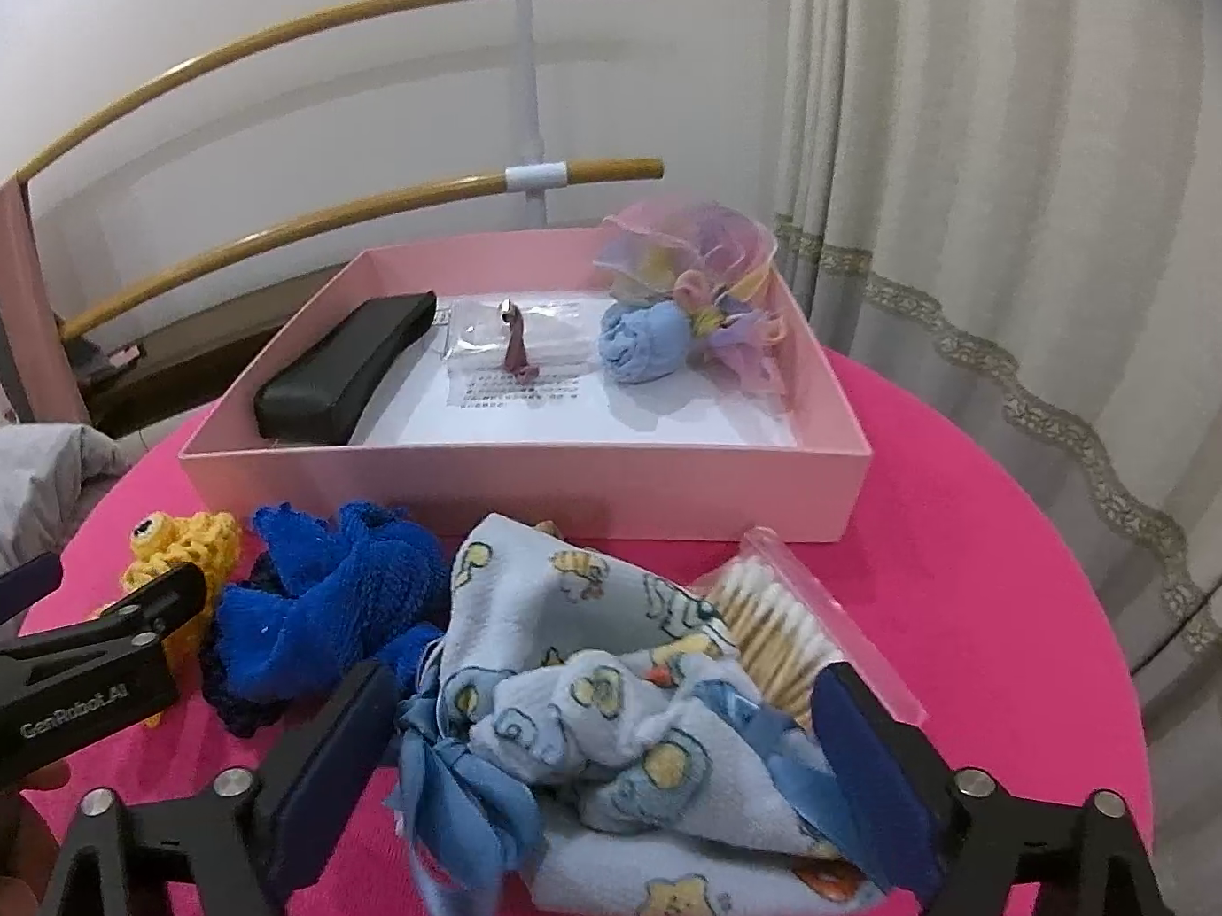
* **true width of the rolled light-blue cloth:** 5 centimetres
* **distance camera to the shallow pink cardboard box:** 19 centimetres
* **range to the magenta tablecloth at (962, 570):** 19 centimetres
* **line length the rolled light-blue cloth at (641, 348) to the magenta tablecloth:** 18 centimetres
